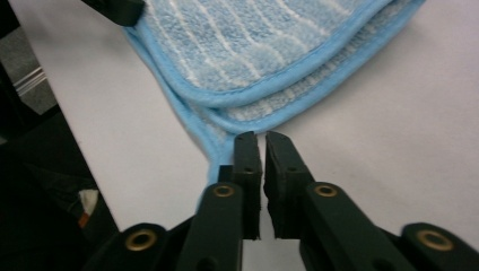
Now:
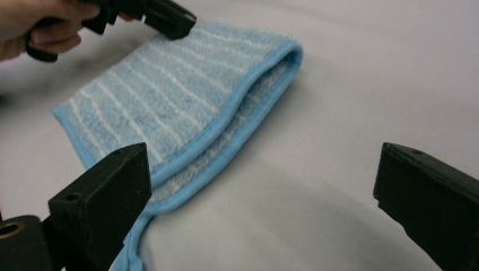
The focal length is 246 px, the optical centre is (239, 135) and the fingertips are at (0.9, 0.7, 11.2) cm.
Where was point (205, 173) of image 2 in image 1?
[300, 101]
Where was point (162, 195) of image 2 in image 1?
[251, 116]
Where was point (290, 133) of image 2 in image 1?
[397, 75]
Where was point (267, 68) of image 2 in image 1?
out of view
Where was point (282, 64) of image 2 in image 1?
out of view
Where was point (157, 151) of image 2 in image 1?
[254, 66]
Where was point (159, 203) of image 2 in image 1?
[248, 124]
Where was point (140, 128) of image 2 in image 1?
[228, 42]
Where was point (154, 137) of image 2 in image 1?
[246, 53]
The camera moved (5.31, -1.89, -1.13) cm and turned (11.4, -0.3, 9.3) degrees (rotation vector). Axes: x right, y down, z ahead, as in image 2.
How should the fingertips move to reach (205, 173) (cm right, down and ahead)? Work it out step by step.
Match in image 1: (300, 101)
Lens distortion: small
Without the rotation = (300, 101) rotated by (-11.4, 0.3, -9.3) degrees = (298, 141)
Disparity in x = 298 - 205 = 93 px
Pixels from centre = 298 - 239 = 59 px
Depth = (focal length * move right - pixels from centre * move ahead) / disparity = (246 * 5.31 - 59 * (-1.13)) / 93 = (1306.26 - (-66.67)) / 93 = 1372.93 / 93 = 14.8 cm
Right of the camera = (x - centre x) * depth / focal length = (205 - 239) * 14.8 / 246 = -2.0 cm
Down from the camera = (y - centre y) * depth / focal length = (173 - 135) * 14.8 / 246 = 2.3 cm
Offset = (right, down, depth) - fingertips = (-2.0, 2.3, 14.8) - (0.9, 0.7, 11.2) = (-2.9, 1.6, 3.6) cm
Would the fingertips close on that exact spot? no
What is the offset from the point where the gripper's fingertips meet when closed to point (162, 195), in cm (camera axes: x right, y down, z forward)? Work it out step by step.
Match in image 1: (251, 116)
Lens distortion: small
Without the rotation = (251, 116) rotated by (-11.4, 0.3, -9.3) degrees = (253, 163)
Disparity in x = 253 - 162 = 91 px
Pixels from centre = 253 - 239 = 14 px
Depth = (focal length * move right - pixels from centre * move ahead) / disparity = (246 * 5.31 - 14 * (-1.13)) / 91 = (1306.26 - (-15.82)) / 91 = 1322.08 / 91 = 14.5 cm
Right of the camera = (x - centre x) * depth / focal length = (162 - 239) * 14.5 / 246 = -4.5 cm
Down from the camera = (y - centre y) * depth / focal length = (195 - 135) * 14.5 / 246 = 3.5 cm
Offset = (right, down, depth) - fingertips = (-4.5, 3.5, 14.5) - (0.9, 0.7, 11.2) = (-5.4, 2.8, 3.3) cm
Would the fingertips close on that exact spot? no
